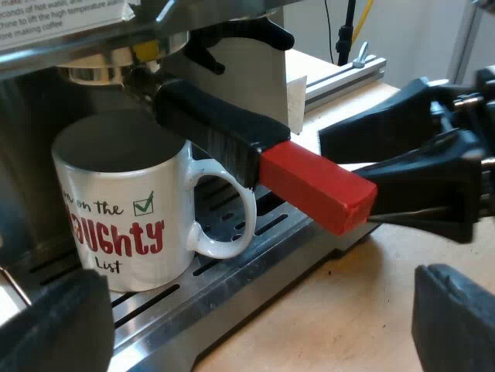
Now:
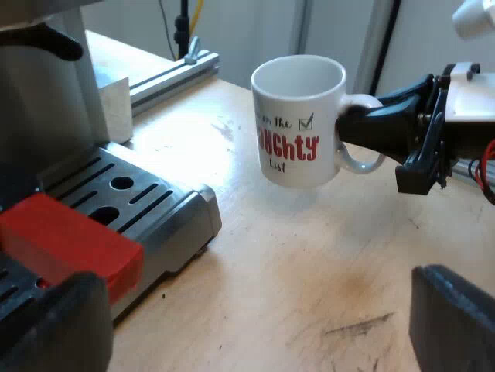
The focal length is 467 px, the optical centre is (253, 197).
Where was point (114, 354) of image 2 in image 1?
[287, 313]
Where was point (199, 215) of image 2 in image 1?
hidden
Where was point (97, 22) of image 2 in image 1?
hidden
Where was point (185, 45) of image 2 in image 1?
[345, 53]
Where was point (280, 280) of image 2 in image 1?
hidden
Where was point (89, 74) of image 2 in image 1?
[281, 69]
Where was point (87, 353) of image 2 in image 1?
on the gripper
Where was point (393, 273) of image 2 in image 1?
out of view
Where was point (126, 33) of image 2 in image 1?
hidden
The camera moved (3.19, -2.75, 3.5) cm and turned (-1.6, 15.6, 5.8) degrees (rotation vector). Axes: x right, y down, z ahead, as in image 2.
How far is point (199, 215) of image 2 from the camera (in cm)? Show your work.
Match in image 1: hidden, so can't triangulate
Depth ≈ 38.9 cm
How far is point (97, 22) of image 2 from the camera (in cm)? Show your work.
Match in image 1: hidden, so can't triangulate
Depth ≈ 159.8 cm
